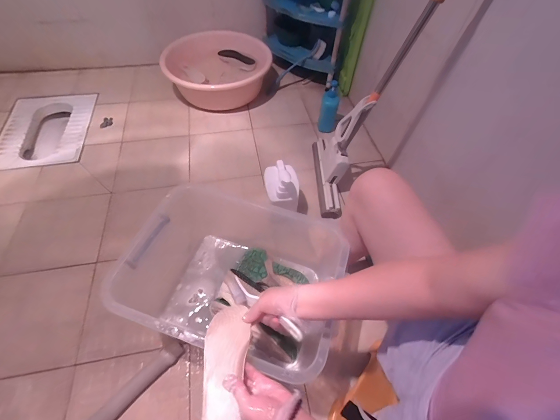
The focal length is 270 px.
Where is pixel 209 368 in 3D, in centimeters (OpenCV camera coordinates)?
(-11.4, 25.7, 43.1)

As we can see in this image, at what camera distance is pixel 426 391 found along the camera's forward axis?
36.5 cm

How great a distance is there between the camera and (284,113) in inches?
51.58

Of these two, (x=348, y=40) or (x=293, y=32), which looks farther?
(x=293, y=32)

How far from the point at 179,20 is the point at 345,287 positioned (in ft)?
5.63

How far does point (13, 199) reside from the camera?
1.01 m

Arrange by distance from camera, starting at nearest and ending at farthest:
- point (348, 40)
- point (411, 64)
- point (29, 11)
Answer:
point (411, 64), point (348, 40), point (29, 11)

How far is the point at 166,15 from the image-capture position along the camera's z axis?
1455 millimetres

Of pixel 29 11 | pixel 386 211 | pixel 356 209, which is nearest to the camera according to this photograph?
pixel 386 211

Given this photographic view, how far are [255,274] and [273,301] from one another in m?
0.32

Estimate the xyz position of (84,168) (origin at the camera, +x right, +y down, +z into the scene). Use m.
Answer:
(-0.815, -0.173, 1.112)

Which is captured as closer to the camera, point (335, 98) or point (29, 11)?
point (335, 98)

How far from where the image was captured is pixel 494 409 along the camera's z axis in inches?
8.53

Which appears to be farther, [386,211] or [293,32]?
[293,32]

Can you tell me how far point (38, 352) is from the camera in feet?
2.45

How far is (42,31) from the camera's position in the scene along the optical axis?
53.43 inches

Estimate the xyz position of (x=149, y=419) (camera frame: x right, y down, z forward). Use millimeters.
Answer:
(-321, 516, 657)

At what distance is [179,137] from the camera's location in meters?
1.24

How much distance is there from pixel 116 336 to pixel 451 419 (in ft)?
2.76

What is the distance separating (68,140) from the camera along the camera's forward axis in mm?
1193

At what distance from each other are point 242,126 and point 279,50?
50.6 cm

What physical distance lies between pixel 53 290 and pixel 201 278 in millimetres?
485

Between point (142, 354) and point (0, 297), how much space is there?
20.13 inches
